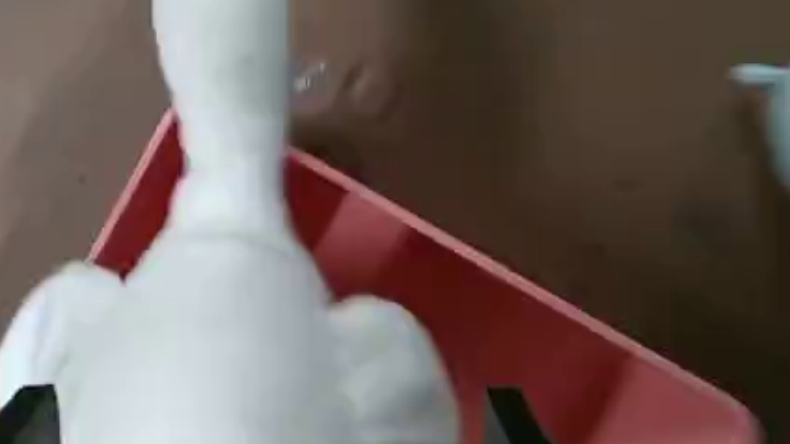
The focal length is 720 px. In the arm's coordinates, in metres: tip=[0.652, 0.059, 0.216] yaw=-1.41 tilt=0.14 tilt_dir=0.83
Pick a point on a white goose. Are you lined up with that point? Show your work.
White goose: pixel (211, 344)
Spot straight below the gripper: (301, 331)
Error right in the image ≈ -0.024 m
Error up in the image ≈ -0.001 m
Image right, in the arm's axes = (cos(yaw), sin(yaw)) = (cos(-1.41), sin(-1.41)) = (0.160, -0.987)
Image up, in the arm's axes = (-sin(yaw), cos(yaw)) = (0.987, 0.160)
Move = error right × image right + error up × image up = -0.024 × (0.160, -0.987) + (-0.001) × (0.987, 0.160) = (-0.005, 0.024) m
Target = tip + move = (0.652, 0.059) + (-0.005, 0.024) = (0.647, 0.083) m
Distance to move = √((-0.005)² + 0.024²) = 0.025 m
Lined up (within 0.02 m)? 0.025 ≥ 0.02, so no
